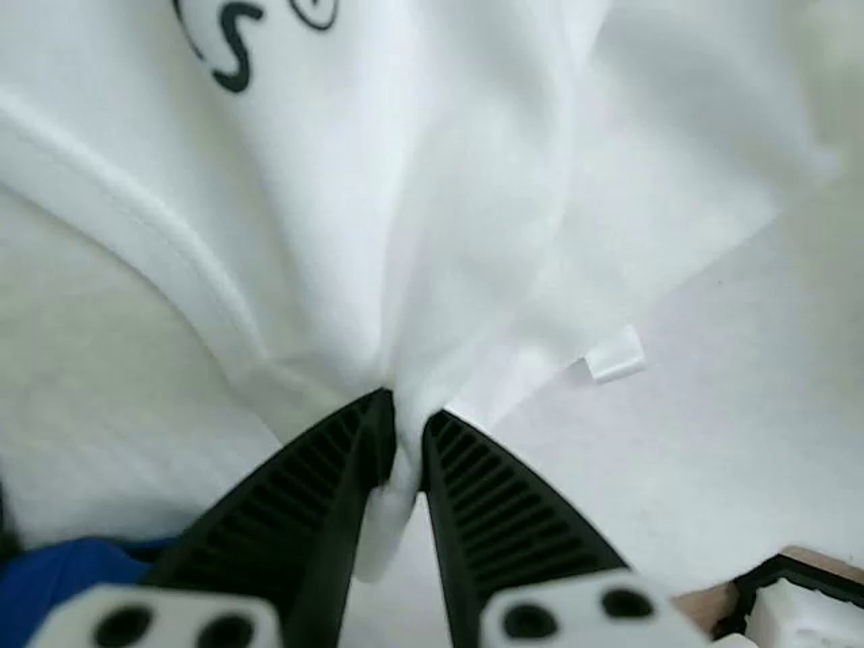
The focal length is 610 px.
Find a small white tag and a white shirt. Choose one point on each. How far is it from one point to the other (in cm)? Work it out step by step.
Small white tag: at (617, 357), depth ≈ 15.2 cm
White shirt: at (446, 203), depth ≈ 14.3 cm
Gap across the image ≈ 5.6 cm
Depth gap = 15.2 - 14.3 = 0.9 cm
Straight-line distance = √(gap across the image² + depth gap²) = √(5.6² + 0.9²) = 5.7 cm
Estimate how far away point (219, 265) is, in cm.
14.6
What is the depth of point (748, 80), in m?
0.127
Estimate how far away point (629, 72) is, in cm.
12.3
